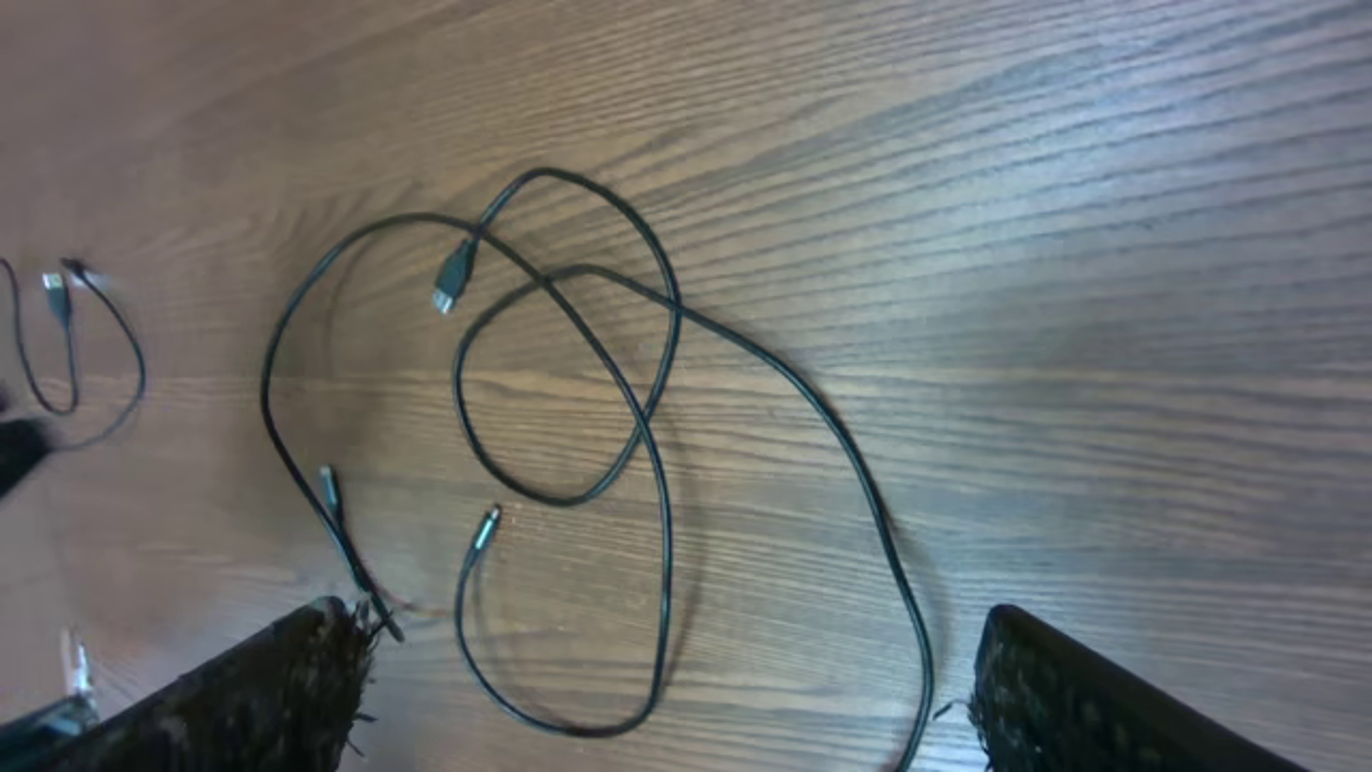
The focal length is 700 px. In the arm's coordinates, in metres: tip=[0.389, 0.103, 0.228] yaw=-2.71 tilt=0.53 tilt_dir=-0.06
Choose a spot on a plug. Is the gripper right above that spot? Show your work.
Plug: pixel (455, 275)
Where the gripper would land: (932, 374)
Gap right in the picture ≈ -0.273 m
Gap up in the picture ≈ 0.036 m
Picture right, in the arm's axes = (cos(yaw), sin(yaw)) = (cos(-2.71), sin(-2.71)) = (-0.908, -0.418)
Picture up, in the arm's axes = (-sin(yaw), cos(yaw)) = (0.418, -0.908)
Move = gap right × picture right + gap up × picture up = -0.273 × (-0.908, -0.418) + 0.036 × (0.418, -0.908) = (0.263, 0.081) m
New position = tip + move = (0.389, 0.103) + (0.263, 0.081) = (0.652, 0.184) m
Distance to move = √(0.263² + 0.081²) = 0.275 m
Lined up (within 0.02 m)? 0.275 ≥ 0.02, so no
